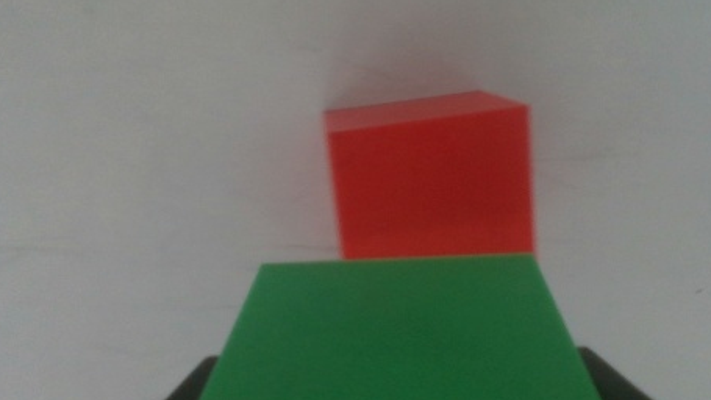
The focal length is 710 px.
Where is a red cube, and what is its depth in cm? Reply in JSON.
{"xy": [433, 177], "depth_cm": 17.0}
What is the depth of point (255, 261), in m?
0.22
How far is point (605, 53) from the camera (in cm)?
21.7
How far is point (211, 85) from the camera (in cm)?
20.9
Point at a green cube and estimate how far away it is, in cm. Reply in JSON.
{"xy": [399, 385], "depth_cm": 9.7}
